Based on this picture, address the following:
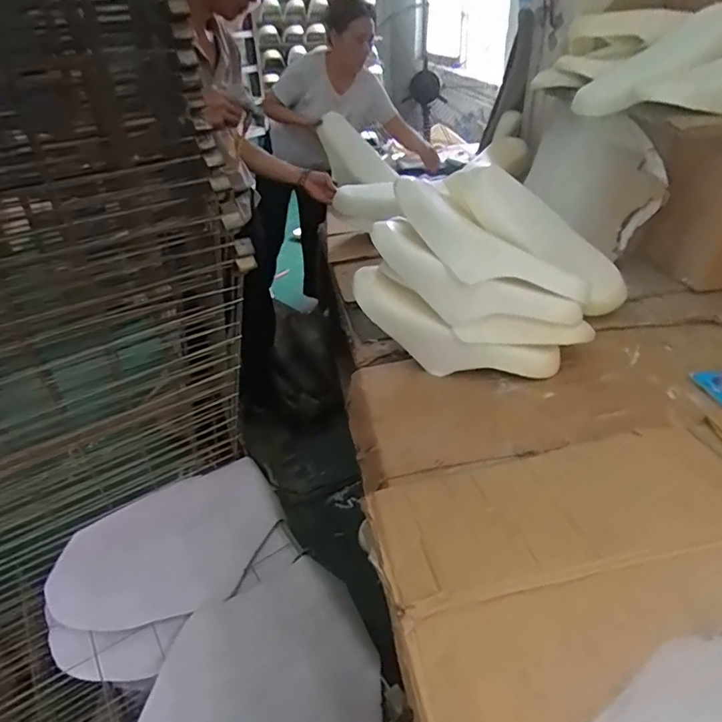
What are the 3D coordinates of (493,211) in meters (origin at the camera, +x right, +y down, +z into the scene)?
(0.318, -0.358, 1.279)

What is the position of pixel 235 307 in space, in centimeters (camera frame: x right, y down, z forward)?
(-20.6, -8.7, 87.4)

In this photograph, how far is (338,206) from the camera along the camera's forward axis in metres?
1.709

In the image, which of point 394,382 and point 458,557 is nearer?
point 458,557

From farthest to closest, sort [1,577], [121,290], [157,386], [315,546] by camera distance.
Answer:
[315,546], [1,577], [157,386], [121,290]

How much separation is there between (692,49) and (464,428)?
111.8 cm

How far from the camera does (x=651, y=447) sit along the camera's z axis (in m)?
0.865

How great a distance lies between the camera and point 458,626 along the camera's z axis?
2.151 feet

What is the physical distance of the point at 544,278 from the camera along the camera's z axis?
41.96 inches

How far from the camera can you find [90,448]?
101.5 centimetres

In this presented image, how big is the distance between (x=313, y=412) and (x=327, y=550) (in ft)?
1.852

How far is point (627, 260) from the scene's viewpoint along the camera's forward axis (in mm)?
1465

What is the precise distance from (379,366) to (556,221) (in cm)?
54.5

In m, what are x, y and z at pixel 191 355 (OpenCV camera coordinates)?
(-0.304, -0.009, 0.952)

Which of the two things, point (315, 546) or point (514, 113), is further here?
point (514, 113)

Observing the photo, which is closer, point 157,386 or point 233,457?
point 157,386

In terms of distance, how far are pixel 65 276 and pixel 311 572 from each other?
27.05 inches

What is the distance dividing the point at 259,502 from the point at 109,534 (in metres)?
0.326

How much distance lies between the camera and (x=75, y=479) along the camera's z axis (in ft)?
3.452

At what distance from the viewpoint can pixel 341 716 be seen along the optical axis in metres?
0.838

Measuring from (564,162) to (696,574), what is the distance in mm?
1398

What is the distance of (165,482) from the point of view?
122.5 centimetres

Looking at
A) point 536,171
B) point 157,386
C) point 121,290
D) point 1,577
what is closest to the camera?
point 121,290
